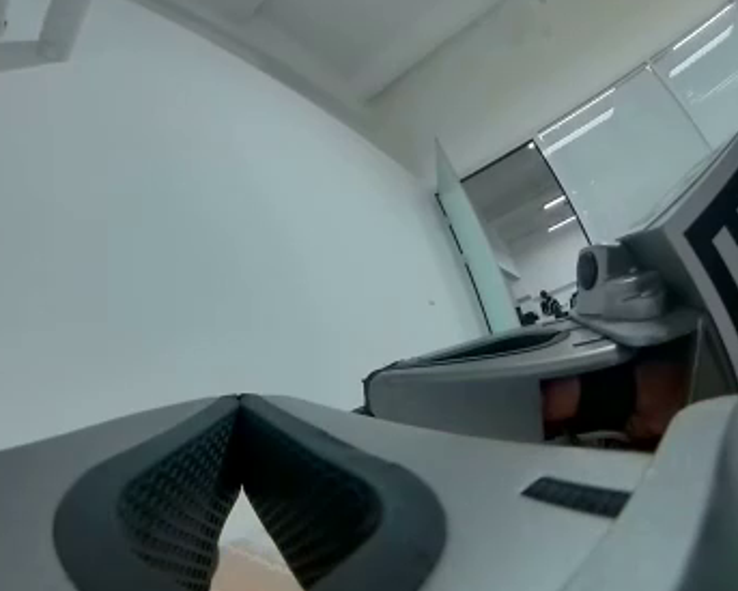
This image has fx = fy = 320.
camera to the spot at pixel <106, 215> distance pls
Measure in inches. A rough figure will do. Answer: It's roughly 19 inches from the lens.
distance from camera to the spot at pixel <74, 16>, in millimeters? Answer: The spot at pixel <74, 16> sits about 333 millimeters away.
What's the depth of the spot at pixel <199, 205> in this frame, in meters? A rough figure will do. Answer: Roughly 0.70 meters.
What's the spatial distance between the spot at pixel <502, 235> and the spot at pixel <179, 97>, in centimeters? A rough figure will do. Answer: Estimated: 390 centimeters.
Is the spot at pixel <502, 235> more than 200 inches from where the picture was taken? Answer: no
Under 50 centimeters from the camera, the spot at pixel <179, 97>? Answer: no
